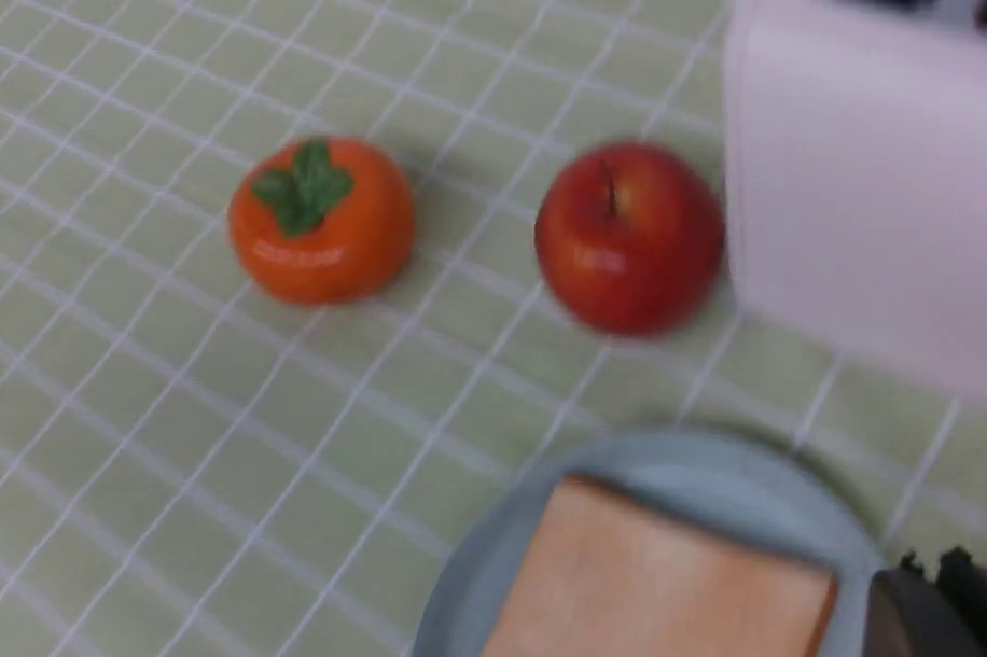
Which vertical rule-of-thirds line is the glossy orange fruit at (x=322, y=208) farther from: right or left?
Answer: right
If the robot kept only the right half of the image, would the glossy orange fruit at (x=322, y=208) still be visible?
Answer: no
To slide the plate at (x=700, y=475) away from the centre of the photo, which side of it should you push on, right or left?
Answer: left
